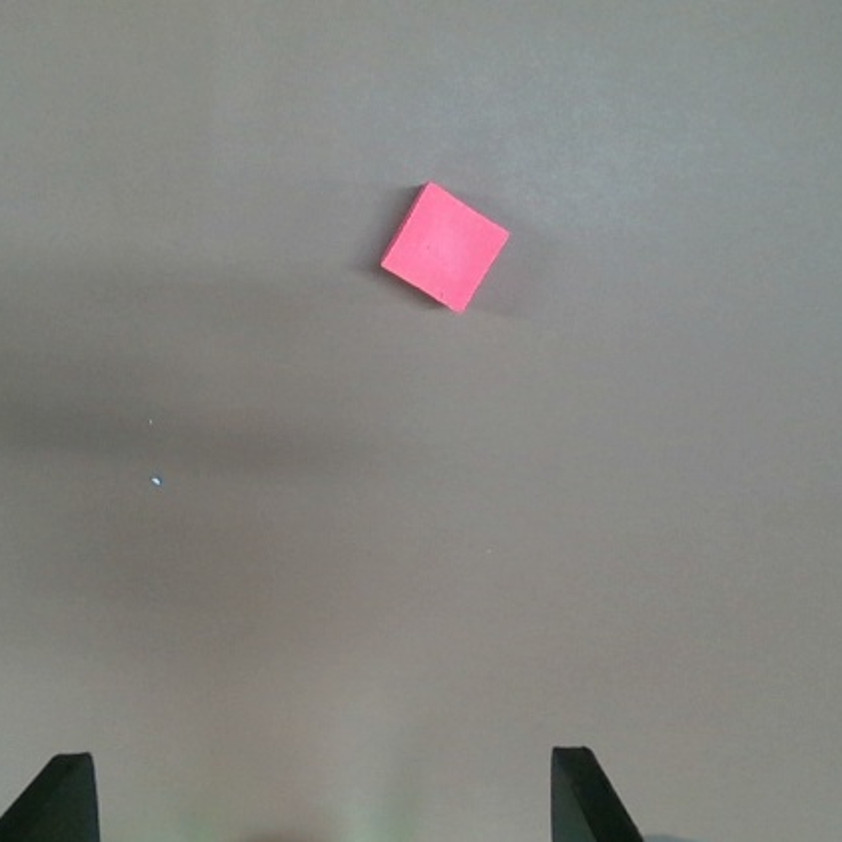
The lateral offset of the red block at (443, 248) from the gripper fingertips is 6 cm to the right.
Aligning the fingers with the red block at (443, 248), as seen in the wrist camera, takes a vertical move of 17 cm up.
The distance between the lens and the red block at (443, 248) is 49 cm.
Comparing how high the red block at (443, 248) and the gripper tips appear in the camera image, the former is higher.
